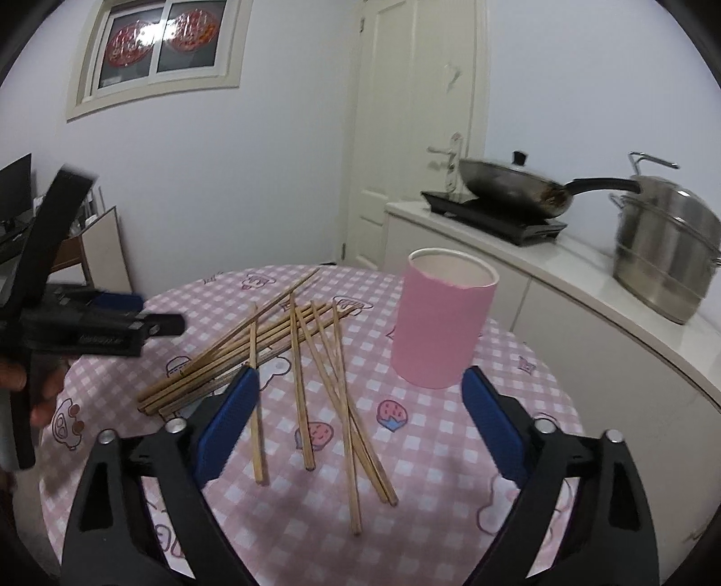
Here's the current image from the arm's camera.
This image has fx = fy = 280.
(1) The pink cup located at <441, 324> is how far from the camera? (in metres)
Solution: 0.209 m.
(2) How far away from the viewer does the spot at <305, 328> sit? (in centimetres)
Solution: 29.3 cm.
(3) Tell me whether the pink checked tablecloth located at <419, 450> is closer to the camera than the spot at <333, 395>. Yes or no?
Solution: Yes.
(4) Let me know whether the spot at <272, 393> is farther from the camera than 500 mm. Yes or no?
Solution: No.
